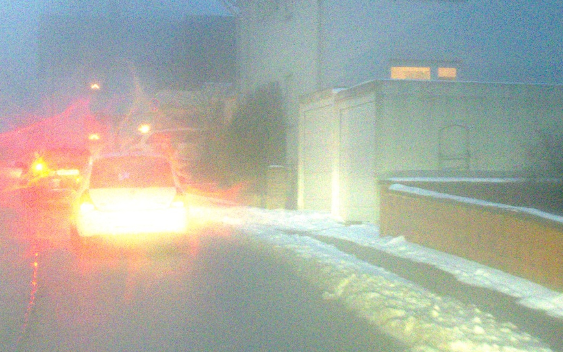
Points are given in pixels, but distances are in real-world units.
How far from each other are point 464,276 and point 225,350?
5.37 m

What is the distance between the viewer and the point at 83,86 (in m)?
75.6

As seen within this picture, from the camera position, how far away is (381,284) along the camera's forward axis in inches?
534

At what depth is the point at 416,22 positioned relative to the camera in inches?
1250

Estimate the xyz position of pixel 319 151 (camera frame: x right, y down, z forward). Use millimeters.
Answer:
(778, -489, 28244)

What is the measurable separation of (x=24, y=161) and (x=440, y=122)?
12339 millimetres

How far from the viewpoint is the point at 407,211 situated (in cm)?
1964

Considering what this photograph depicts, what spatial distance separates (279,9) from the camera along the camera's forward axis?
123 feet

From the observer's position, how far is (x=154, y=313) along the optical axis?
42.6 ft

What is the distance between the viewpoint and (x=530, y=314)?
12.1 metres

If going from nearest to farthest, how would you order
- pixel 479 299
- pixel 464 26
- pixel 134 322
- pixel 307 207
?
pixel 134 322, pixel 479 299, pixel 307 207, pixel 464 26

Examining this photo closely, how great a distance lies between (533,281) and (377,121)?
1056 centimetres

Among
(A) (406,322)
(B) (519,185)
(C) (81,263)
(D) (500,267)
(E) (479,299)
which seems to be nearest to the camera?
(A) (406,322)

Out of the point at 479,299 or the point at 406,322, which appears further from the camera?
the point at 479,299

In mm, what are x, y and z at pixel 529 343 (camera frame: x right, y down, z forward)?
(1792, 1197, 10051)

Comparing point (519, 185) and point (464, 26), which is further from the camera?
point (464, 26)

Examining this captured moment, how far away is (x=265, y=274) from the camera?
15.9 m

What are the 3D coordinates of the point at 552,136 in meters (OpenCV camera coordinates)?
(4.62, -0.67, 23.76)

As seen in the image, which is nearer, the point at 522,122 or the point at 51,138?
the point at 522,122

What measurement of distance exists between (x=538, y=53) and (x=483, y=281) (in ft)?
61.1

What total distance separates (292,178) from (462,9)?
20.9ft

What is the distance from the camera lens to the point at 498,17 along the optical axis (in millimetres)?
32059

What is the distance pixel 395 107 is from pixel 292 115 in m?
8.79
